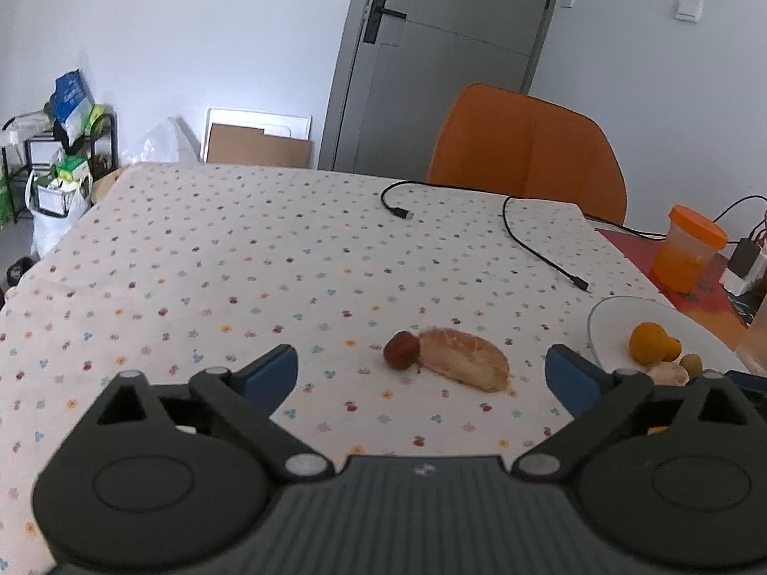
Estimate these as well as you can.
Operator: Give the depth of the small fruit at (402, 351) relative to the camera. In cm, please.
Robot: Estimated at 26.3 centimetres.
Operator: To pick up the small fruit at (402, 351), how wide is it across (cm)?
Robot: Close to 2.7 centimetres.
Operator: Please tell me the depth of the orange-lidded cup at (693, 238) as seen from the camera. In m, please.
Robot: Its depth is about 0.478 metres.
